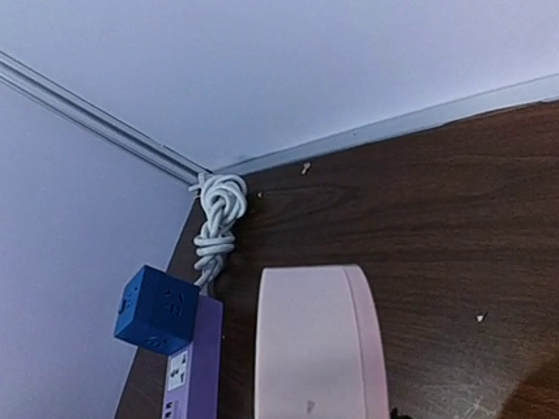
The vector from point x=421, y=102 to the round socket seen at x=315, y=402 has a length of 11.6 inches.
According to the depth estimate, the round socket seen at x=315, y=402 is 3.3 inches from the camera.
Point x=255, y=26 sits 13.0 inches from the camera.
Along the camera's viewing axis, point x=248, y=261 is 17.3 inches out.
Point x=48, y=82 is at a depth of 22.8 inches.
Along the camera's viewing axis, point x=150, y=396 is 19.2 inches out.
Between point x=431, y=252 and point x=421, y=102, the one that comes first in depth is point x=431, y=252.
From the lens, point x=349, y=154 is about 14.9 inches away.
